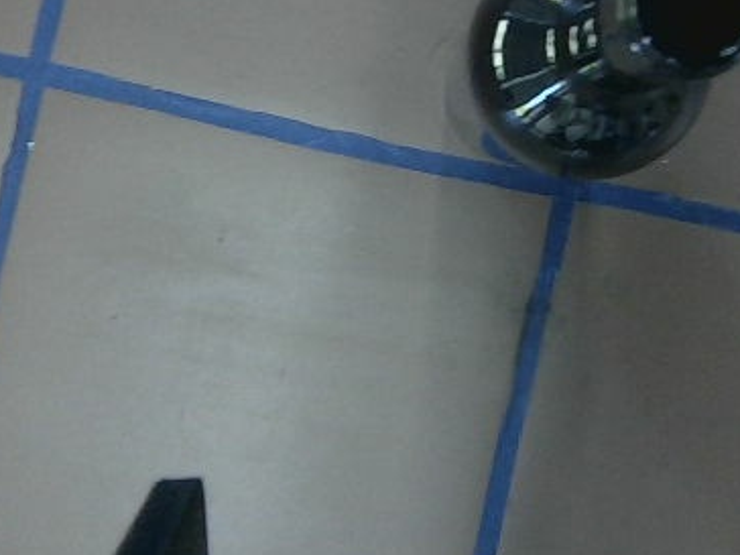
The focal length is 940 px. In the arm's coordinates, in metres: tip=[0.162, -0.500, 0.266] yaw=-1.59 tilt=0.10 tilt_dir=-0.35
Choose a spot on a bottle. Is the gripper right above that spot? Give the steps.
Bottle: pixel (551, 90)
Going straight down, the gripper lands at: (423, 280)
Gap right in the image ≈ 0.028 m
Gap up in the image ≈ 0.076 m
Image right, in the arm's axes = (cos(yaw), sin(yaw)) = (cos(-1.59), sin(-1.59)) = (-0.019, -1.000)
Image up, in the arm's axes = (-sin(yaw), cos(yaw)) = (1.000, -0.019)
Move = gap right × image right + gap up × image up = 0.028 × (-0.019, -1.000) + 0.076 × (1.000, -0.019) = (0.075, -0.029) m
Goal = tip + move = (0.162, -0.500) + (0.075, -0.029) = (0.237, -0.529) m
Distance to move = √(0.075² + (-0.029)²) = 0.080 m
Lined up (within 0.02 m)? 0.080 ≥ 0.02, so no
